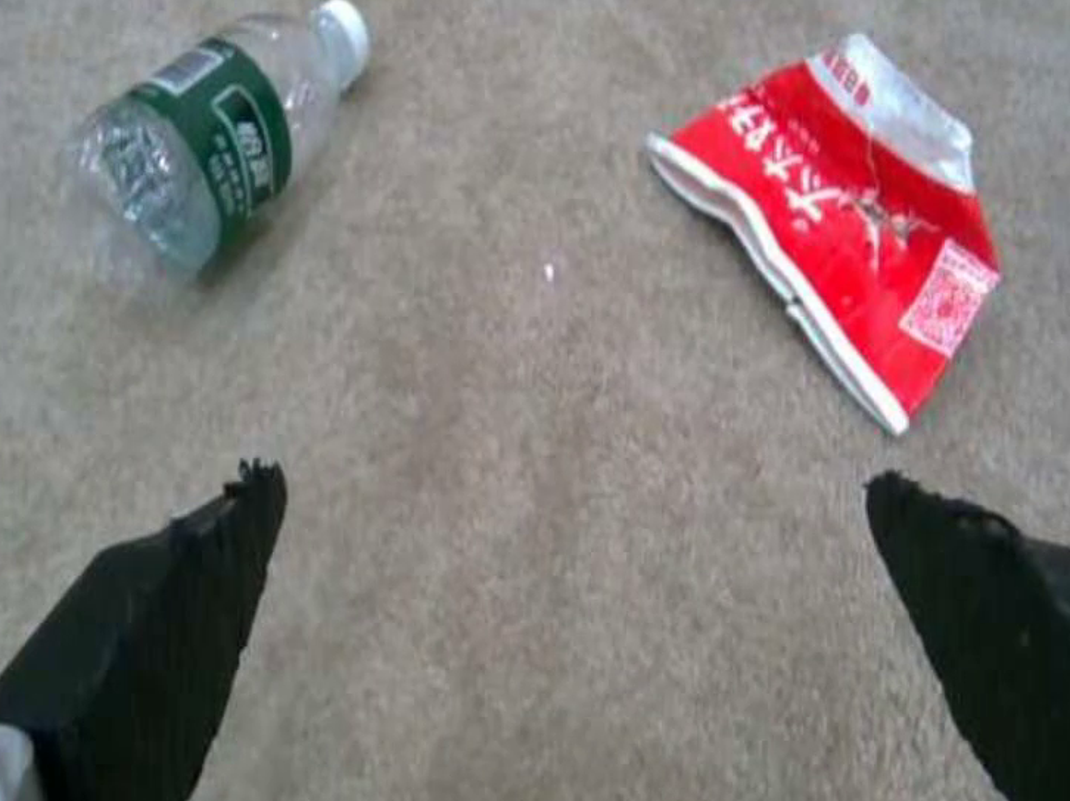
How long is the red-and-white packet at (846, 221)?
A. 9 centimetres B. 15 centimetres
B
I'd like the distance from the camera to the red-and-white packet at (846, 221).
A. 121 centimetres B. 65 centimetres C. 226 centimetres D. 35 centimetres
D
